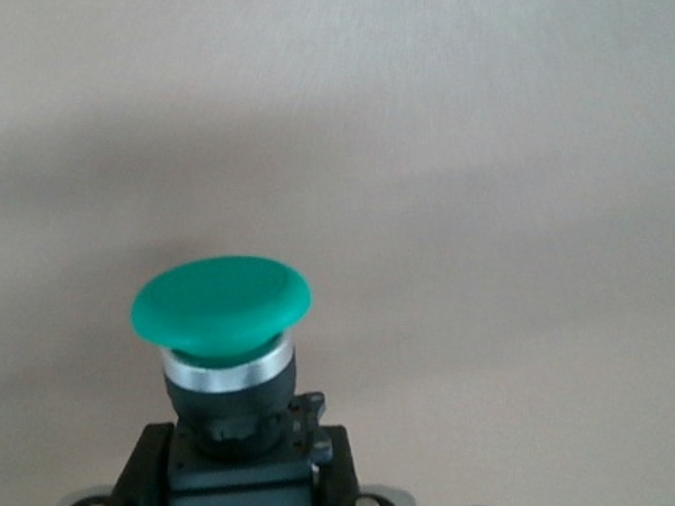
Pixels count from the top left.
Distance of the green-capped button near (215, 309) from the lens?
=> 126 mm
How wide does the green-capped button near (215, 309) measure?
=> 37 mm
